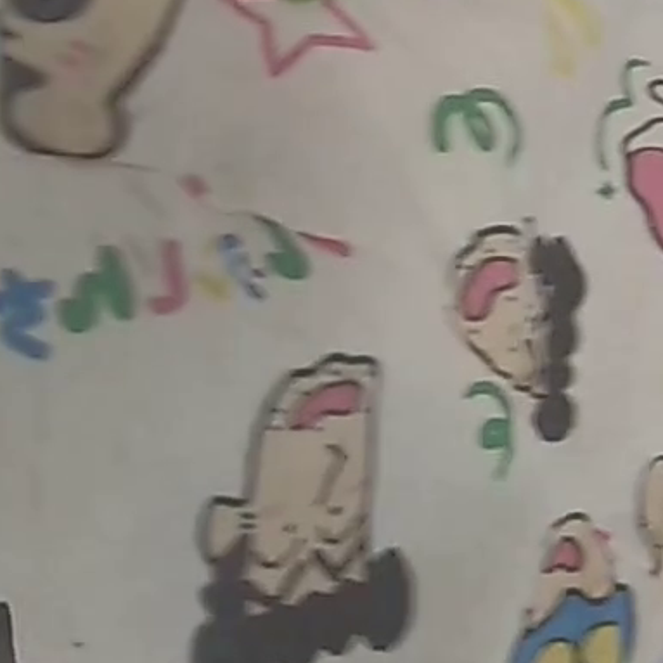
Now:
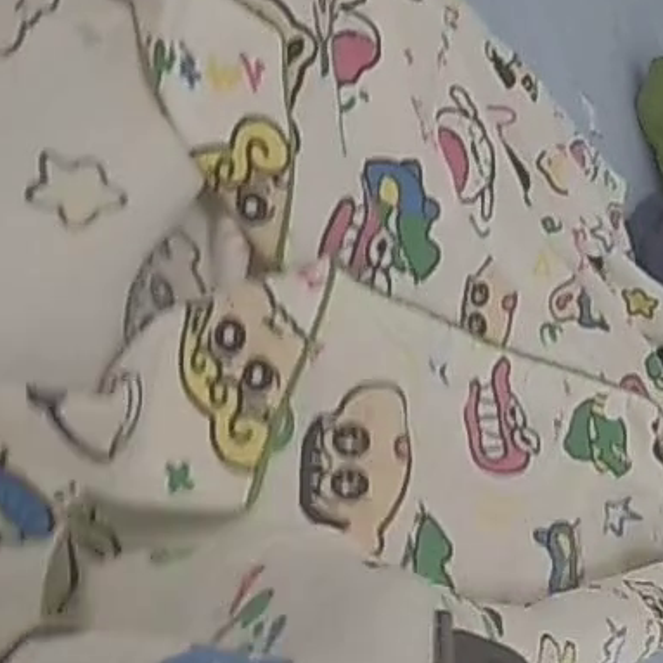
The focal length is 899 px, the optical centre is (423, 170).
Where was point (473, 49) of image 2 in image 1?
out of view
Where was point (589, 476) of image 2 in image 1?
out of view
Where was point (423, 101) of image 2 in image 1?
out of view
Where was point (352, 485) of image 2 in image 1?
out of view
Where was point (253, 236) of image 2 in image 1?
out of view
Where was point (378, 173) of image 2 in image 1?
out of view
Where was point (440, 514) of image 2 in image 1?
out of view
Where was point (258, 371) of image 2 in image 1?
out of view
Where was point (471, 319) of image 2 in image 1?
out of view
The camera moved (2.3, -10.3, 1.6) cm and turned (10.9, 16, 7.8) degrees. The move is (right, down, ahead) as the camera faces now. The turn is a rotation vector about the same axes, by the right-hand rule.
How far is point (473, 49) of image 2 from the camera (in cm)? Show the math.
Match in image 1: out of view, so can't triangulate
Depth by eye: about 46.1 cm
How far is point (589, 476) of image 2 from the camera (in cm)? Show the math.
Match in image 1: out of view, so can't triangulate
Depth by eye: about 42.7 cm
